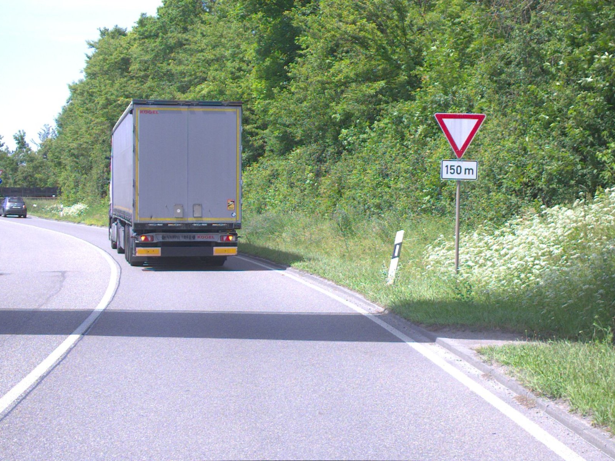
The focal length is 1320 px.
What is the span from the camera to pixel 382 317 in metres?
17.9

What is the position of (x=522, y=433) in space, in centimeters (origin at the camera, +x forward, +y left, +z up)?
(895, -146, -137)

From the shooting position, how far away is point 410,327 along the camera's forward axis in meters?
16.5

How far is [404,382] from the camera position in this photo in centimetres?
1147

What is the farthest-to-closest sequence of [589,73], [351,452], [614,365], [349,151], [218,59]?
[218,59] → [349,151] → [589,73] → [614,365] → [351,452]

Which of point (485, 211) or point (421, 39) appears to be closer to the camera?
point (485, 211)

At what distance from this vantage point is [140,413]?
31.7ft

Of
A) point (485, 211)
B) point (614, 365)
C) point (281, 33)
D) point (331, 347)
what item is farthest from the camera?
point (281, 33)

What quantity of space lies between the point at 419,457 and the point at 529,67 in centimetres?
2217

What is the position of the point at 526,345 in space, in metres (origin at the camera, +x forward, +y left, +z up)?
(13.91, -2.31, -1.21)

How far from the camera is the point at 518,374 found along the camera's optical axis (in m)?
11.1

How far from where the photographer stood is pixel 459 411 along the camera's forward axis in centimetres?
982

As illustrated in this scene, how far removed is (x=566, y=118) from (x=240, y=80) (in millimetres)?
38066

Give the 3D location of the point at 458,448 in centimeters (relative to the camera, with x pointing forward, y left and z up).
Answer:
(845, -97, -139)

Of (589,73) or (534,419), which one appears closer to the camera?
(534,419)

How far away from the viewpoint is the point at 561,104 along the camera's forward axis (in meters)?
25.0

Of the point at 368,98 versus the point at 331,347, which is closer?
the point at 331,347

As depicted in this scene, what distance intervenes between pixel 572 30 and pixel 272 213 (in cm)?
3219

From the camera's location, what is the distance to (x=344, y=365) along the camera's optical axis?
12.6m

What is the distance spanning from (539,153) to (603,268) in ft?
36.7

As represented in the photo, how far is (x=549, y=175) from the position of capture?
2514 centimetres

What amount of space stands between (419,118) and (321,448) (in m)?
28.8

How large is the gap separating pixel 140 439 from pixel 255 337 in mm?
6721
